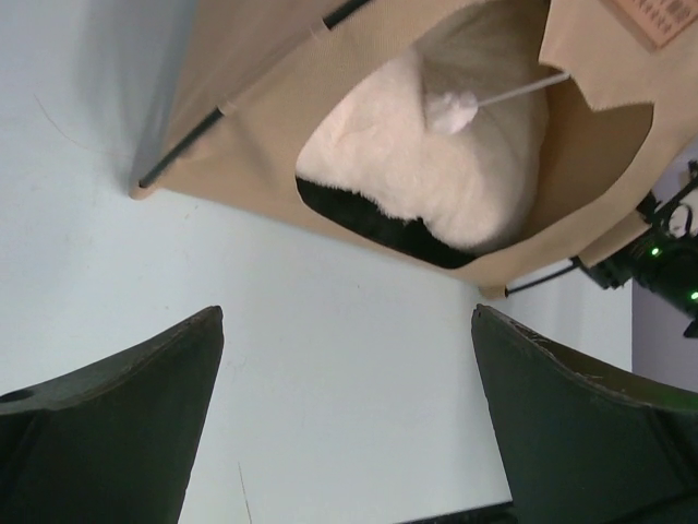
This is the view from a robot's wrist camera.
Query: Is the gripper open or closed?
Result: It is open.
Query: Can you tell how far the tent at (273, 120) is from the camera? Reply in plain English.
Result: The camera sees the tent at (273, 120) at a depth of 24.5 centimeters.
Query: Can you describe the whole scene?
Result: A tan fabric structure with dark rods along its edges lies on a pale surface, with a fluffy cream-colored cushion-like item and a small white pom-pom visible through its opening. Two dark gripper fingers reach in from the lower left and lower right. At the right edge there is some dark equipment with small green lights.
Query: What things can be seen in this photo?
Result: A tan fabric structure with dark rods, a fluffy cream item, a white pom-pom, a pale surface, dark equipment with green lights and two dark gripper fingers.
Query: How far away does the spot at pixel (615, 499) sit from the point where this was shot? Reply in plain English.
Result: Relative to the camera, the spot at pixel (615, 499) sits at a depth of 7.2 centimeters.
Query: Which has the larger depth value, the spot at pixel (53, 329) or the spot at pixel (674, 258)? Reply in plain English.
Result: Of the spot at pixel (53, 329) and the spot at pixel (674, 258), the one with the larger depth is the spot at pixel (674, 258).
